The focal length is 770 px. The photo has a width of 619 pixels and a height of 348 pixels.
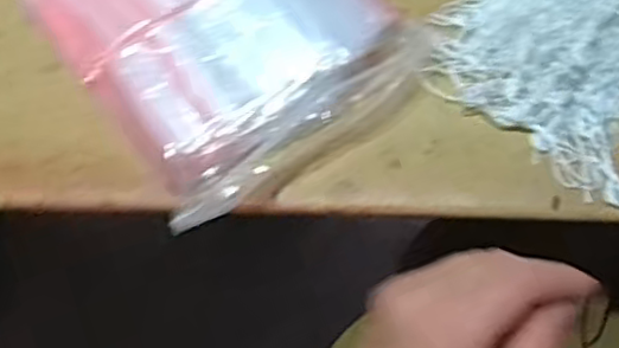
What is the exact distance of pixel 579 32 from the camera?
0.400m

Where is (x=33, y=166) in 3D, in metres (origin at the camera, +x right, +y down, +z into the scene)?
(-0.154, -0.006, 0.468)

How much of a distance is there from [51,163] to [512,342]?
0.281 m

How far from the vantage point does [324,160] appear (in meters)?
0.442

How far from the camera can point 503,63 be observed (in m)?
0.435

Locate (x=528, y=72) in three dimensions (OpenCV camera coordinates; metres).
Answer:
(0.124, -0.057, 0.418)

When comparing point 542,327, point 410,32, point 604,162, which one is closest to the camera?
point 542,327

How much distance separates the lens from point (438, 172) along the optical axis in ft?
1.410

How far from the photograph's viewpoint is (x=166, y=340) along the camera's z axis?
1.159 meters

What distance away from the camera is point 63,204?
457mm

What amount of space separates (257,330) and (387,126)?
2.321 ft

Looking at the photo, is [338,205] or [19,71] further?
[19,71]

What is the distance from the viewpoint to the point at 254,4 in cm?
45.1

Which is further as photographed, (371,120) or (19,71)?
(19,71)

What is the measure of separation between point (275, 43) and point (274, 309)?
0.685m

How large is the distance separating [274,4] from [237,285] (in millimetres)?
701

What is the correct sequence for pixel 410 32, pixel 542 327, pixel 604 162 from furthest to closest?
pixel 410 32
pixel 604 162
pixel 542 327

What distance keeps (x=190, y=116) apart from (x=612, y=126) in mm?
236

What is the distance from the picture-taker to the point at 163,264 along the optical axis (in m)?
1.147

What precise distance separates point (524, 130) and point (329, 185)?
11.6 cm

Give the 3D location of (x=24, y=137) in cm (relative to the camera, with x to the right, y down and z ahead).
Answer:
(-16.2, -2.2, 47.6)

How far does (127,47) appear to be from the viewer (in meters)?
0.447
